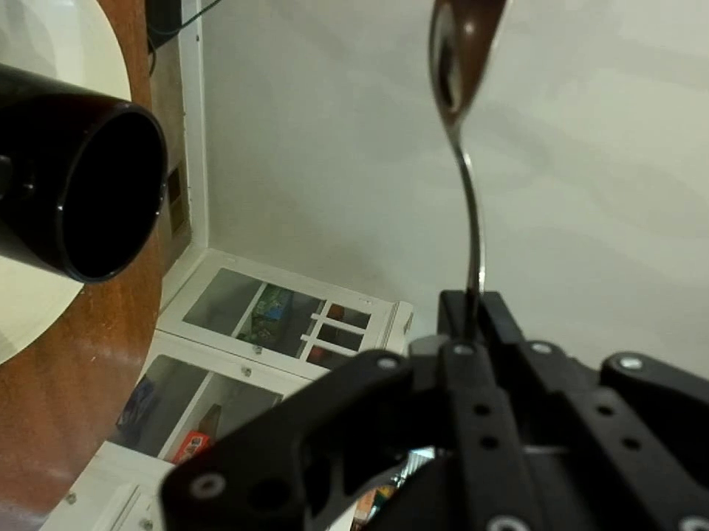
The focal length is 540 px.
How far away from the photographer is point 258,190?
223.9 cm

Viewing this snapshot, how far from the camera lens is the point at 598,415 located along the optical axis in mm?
95

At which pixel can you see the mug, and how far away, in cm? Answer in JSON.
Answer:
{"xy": [24, 155], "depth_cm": 20.5}

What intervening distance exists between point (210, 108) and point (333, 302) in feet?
3.15

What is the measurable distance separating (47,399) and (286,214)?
188.8cm

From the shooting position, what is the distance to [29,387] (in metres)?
0.39

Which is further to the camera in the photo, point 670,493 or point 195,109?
point 195,109

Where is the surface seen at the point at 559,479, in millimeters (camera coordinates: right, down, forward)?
(34, 35, 88)

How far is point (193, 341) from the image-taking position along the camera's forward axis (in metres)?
2.17

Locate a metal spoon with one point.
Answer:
[464,82]

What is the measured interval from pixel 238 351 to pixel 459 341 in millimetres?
2122

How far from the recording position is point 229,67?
1894mm

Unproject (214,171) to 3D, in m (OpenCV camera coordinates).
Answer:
(-0.574, -0.387, 2.242)

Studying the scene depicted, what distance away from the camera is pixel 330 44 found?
172.8cm

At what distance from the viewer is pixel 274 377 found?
209.6 centimetres

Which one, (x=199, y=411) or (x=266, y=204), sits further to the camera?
(x=266, y=204)

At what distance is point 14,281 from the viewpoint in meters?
0.33

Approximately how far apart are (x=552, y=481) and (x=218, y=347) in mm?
2182

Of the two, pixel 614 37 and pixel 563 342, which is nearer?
pixel 614 37
